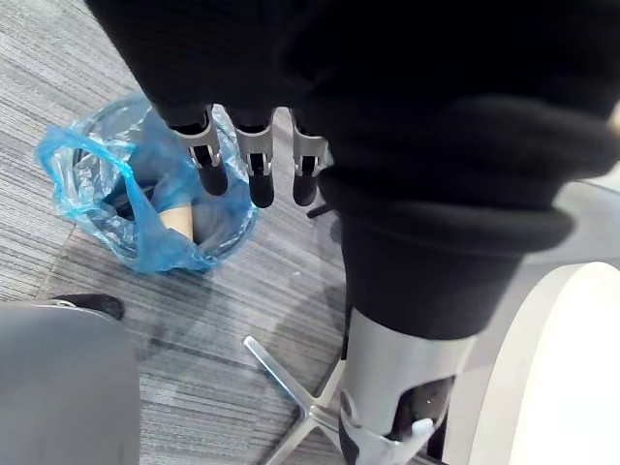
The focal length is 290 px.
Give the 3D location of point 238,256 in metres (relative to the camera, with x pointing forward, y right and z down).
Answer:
(0.722, -0.194, 0.036)

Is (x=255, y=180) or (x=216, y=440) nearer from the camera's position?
(x=255, y=180)

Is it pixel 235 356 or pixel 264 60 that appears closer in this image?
pixel 264 60

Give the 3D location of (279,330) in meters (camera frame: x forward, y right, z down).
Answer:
(0.753, -0.097, 0.229)

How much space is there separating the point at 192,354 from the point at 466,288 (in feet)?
2.239

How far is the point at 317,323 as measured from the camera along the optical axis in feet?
2.693

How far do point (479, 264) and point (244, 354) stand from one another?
71.5 centimetres

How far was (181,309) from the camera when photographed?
0.633 m

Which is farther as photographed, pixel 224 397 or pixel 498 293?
pixel 224 397

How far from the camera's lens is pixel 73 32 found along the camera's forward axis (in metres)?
0.602

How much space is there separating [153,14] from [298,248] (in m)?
0.765

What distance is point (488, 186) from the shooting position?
0.176 feet

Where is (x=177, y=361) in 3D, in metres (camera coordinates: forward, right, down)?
(0.611, -0.290, 0.249)

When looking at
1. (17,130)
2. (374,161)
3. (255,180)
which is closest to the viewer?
(374,161)

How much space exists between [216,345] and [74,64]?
655 mm

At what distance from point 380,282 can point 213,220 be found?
20.52 inches

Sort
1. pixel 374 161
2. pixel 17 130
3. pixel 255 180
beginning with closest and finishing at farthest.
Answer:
pixel 374 161 → pixel 255 180 → pixel 17 130

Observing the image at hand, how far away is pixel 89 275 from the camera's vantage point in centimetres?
55.6

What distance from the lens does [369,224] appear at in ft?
0.209

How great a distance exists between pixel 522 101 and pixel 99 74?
823 millimetres

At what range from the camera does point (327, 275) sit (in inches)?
34.24

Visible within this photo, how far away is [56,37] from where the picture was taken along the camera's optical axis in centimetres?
58.3

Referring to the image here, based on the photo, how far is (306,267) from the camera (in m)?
0.829
